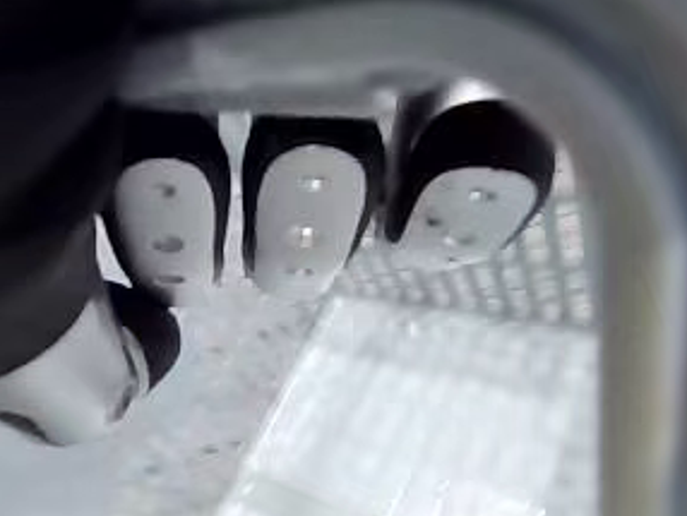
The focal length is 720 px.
the point at (320, 464) range from camera ... 14 in.
true distance the point at (152, 3) to the point at (97, 363) ... 2 in.
distance from camera to the point at (356, 354) ... 16 in.
nearer item, the point at (147, 262) vs the point at (592, 207) ... The point at (592, 207).
